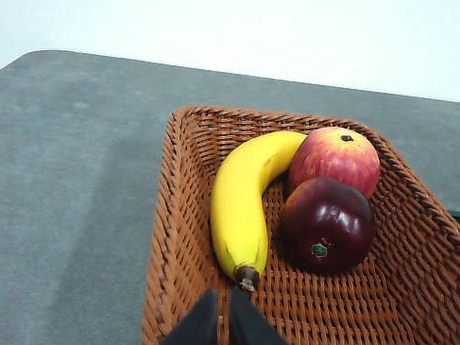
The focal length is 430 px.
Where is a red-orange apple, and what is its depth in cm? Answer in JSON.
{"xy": [337, 157], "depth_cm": 31.7}
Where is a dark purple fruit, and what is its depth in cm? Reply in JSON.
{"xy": [328, 223], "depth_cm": 27.3}
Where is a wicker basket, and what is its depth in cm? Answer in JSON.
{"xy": [443, 283], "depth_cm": 26.3}
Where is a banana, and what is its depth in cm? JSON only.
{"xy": [246, 202], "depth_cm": 29.1}
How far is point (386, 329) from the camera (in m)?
0.267
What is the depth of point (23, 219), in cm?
32.2
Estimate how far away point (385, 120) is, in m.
0.614
